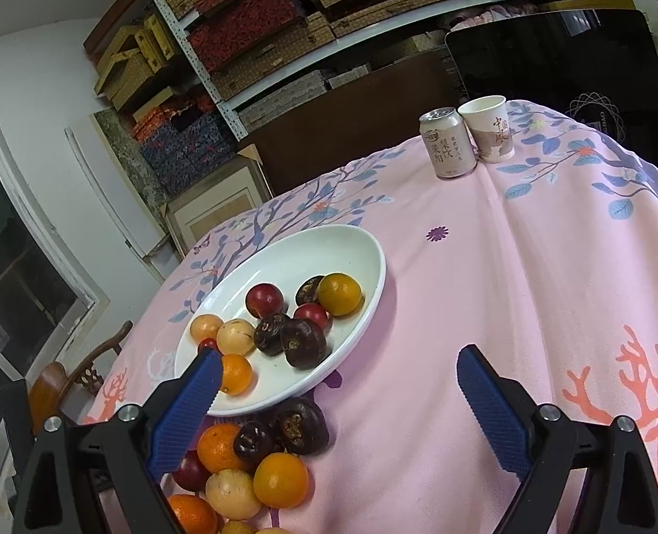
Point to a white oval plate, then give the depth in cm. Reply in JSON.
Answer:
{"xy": [353, 243], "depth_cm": 33.5}

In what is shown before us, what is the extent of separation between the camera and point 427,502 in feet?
0.425

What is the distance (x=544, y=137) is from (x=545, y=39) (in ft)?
2.539

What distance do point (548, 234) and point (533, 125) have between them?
11.28 inches

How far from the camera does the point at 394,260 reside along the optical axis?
0.318 meters

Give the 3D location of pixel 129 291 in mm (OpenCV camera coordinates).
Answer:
(-962, 119, 1255)

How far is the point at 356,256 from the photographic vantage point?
32.7cm

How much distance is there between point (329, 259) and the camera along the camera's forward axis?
1.188 ft

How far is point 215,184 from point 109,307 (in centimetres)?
76.0

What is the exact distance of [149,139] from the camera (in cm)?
134.5

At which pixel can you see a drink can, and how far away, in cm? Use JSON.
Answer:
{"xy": [447, 143], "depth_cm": 36.0}

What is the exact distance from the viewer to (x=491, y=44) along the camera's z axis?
2.317 feet

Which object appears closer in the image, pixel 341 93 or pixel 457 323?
pixel 457 323

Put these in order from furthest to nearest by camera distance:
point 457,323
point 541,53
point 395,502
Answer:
point 541,53, point 457,323, point 395,502

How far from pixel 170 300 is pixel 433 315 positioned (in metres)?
0.493

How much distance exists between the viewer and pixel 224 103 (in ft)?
3.733

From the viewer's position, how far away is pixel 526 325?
0.588ft

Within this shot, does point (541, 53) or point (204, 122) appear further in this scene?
point (204, 122)

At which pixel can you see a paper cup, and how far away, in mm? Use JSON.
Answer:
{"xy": [487, 128], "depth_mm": 339}

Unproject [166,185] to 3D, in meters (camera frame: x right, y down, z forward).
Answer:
(-0.908, -0.451, 1.500)
